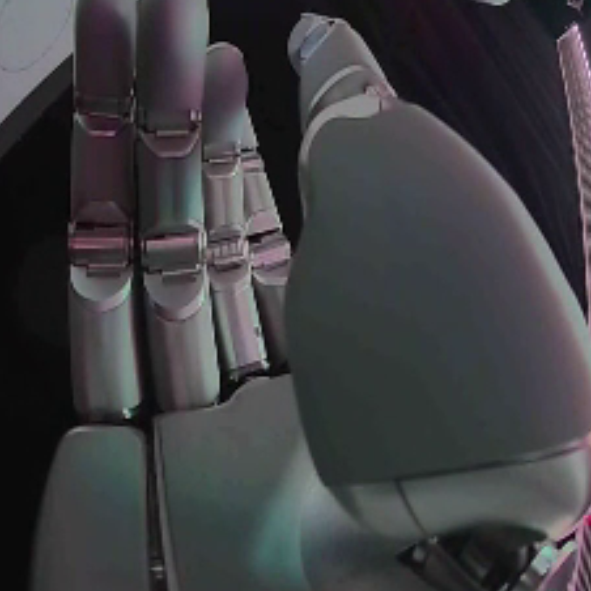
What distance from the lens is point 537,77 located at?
1804 millimetres

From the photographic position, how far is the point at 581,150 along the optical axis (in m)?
1.98

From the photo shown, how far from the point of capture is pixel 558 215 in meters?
1.56

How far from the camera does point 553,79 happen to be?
6.747 feet

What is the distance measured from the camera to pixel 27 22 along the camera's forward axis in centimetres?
16.0

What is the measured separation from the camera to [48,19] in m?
0.17

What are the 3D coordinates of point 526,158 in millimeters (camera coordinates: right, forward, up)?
(1143, 1433, 482)

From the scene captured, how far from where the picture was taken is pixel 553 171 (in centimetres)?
162.7

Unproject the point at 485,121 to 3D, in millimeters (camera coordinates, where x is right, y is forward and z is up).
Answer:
(802, 1254, 551)

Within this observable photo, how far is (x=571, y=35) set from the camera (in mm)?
2399

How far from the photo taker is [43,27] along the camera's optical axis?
0.18 metres
